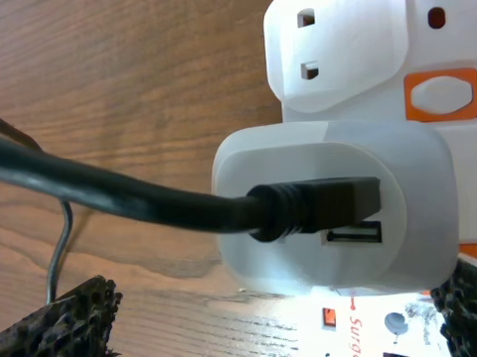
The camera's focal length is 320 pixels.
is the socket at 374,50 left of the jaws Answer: no
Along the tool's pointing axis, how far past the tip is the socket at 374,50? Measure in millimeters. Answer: 36
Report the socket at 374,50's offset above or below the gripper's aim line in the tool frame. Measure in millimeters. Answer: up 66
